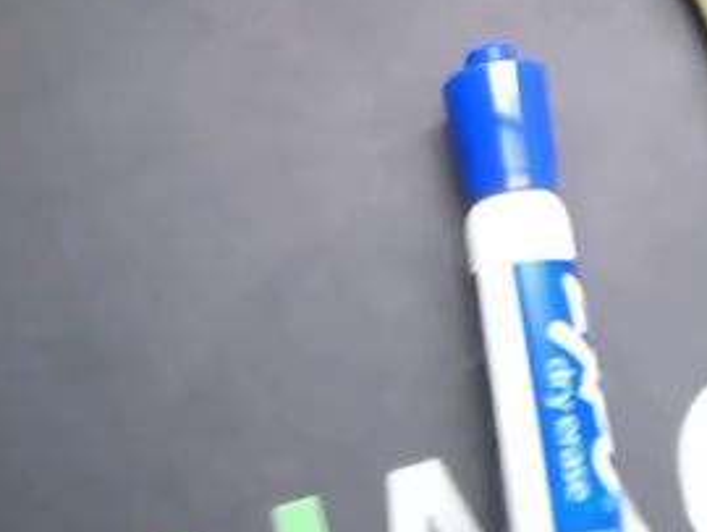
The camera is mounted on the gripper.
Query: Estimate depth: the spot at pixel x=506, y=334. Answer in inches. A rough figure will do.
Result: 6 in
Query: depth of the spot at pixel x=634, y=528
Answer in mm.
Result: 150 mm
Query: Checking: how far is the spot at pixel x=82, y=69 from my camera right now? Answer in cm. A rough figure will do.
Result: 19 cm
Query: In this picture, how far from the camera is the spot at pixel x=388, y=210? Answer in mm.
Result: 167 mm
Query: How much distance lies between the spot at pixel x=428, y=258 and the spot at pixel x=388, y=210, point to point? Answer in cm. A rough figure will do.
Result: 1 cm
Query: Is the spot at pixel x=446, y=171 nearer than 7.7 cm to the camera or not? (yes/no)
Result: no
